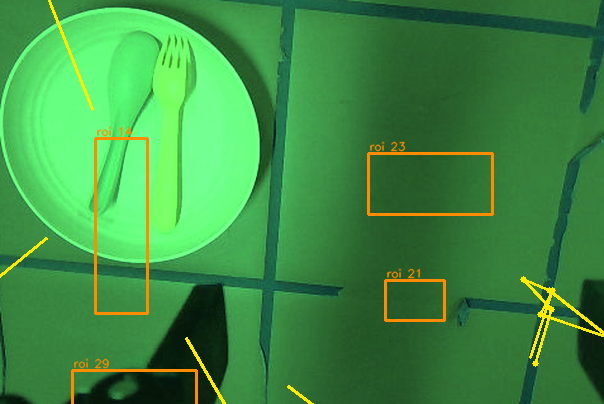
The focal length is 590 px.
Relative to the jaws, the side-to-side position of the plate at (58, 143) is 10.2 inches to the left.
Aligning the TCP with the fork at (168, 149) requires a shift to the left.
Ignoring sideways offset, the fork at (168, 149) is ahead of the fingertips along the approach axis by 11.8 inches.
